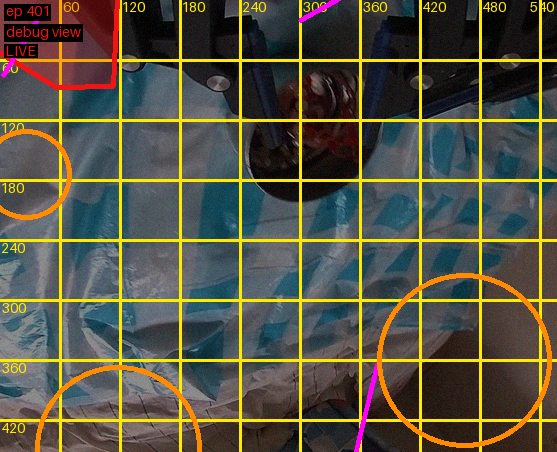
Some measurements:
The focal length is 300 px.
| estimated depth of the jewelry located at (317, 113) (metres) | 0.185 |
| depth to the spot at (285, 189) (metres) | 0.207 |
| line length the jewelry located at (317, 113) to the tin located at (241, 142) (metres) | 0.055 |
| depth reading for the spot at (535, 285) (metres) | 0.629 |
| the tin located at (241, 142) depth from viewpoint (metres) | 0.170 |
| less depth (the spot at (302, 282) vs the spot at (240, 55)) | spot at (240, 55) |
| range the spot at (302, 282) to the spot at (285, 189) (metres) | 0.192 |
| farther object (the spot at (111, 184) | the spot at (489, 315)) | spot at (489, 315) |
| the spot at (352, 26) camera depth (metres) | 0.173 |
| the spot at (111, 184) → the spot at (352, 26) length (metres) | 0.196 |
